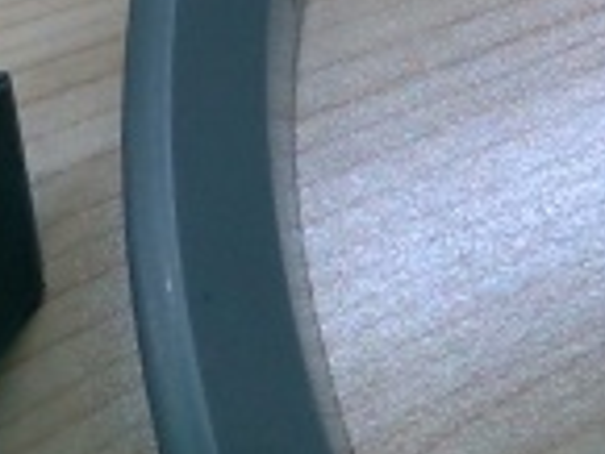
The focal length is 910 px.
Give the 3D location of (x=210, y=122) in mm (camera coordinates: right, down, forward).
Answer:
(-8, -9, 81)

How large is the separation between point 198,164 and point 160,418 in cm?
2.1

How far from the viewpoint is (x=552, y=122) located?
0.099 metres

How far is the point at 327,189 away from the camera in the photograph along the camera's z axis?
0.100m

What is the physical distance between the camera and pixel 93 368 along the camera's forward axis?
0.098 meters

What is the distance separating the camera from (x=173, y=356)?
0.075 metres

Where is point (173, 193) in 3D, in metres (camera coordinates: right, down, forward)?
(-0.011, -0.003, 0.078)

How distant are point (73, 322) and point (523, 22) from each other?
0.060 m

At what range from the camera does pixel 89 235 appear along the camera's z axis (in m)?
0.102

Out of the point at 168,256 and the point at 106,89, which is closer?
the point at 168,256

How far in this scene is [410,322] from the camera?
3.73 inches

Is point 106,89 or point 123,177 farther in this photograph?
point 106,89

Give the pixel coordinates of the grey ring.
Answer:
[206, 147]

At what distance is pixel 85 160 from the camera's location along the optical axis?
10.4cm

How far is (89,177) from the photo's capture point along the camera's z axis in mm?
104

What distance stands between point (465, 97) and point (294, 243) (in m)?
0.026

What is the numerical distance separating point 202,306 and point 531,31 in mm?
53
